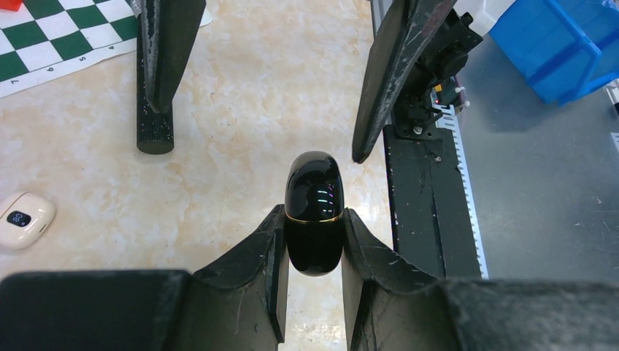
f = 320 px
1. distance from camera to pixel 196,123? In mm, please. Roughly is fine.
roughly 404 mm
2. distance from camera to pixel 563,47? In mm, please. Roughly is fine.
roughly 515 mm
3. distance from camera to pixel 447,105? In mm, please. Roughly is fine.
roughly 523 mm
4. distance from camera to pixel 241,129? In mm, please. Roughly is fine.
roughly 416 mm
